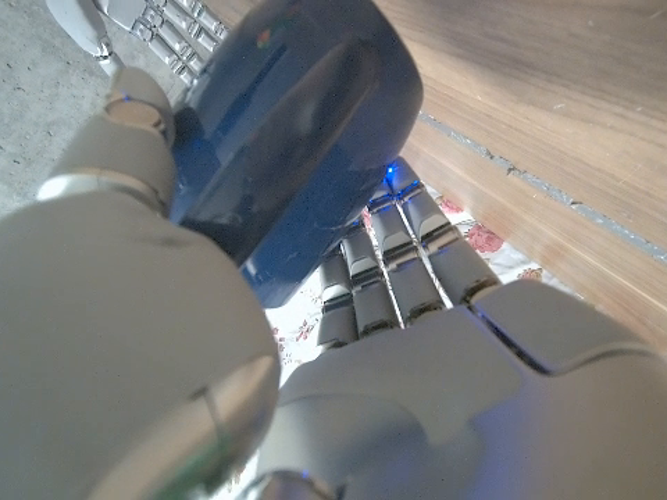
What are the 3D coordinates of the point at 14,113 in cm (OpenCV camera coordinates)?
(-69.3, -27.6, 78.0)

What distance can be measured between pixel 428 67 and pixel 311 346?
1.725ft

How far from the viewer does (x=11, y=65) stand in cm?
73.9

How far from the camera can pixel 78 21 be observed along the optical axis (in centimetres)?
37.9

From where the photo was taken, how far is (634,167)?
0.515 feet

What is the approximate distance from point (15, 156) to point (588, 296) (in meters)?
1.194

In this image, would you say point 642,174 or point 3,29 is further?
point 3,29

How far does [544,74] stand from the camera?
0.158m

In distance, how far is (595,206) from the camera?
215 millimetres

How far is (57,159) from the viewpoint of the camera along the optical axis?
2.826ft

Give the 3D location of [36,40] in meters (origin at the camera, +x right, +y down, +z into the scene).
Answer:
(-0.610, -0.400, 0.737)

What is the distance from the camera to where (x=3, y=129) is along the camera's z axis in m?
0.786

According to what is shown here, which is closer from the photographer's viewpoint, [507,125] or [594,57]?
[594,57]

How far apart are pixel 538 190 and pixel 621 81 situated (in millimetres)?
152

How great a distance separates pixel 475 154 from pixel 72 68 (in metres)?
0.915

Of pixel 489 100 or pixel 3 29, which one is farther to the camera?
pixel 3 29

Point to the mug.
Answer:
(299, 132)

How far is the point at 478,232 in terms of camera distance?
1.719 feet
